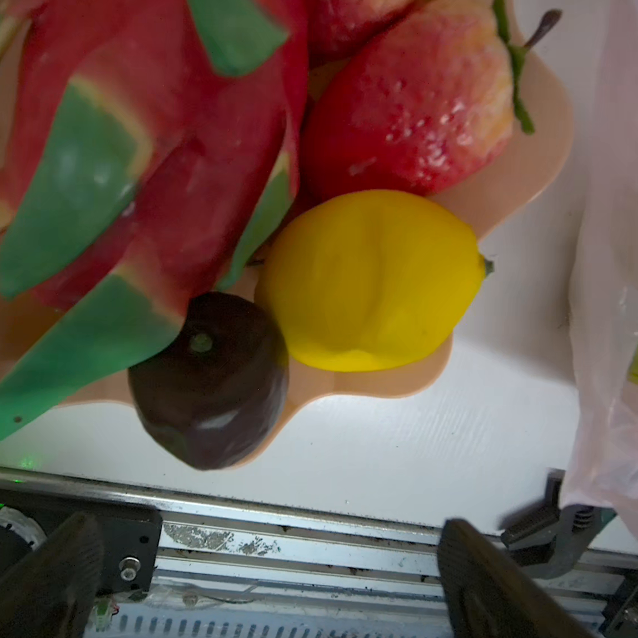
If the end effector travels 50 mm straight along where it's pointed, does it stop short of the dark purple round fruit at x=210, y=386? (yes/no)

no

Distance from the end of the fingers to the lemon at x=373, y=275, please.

Roughly 79 mm.

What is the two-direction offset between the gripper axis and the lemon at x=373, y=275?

You'd move 34 mm right and 47 mm up.

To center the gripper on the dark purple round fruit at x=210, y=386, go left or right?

The answer is left.

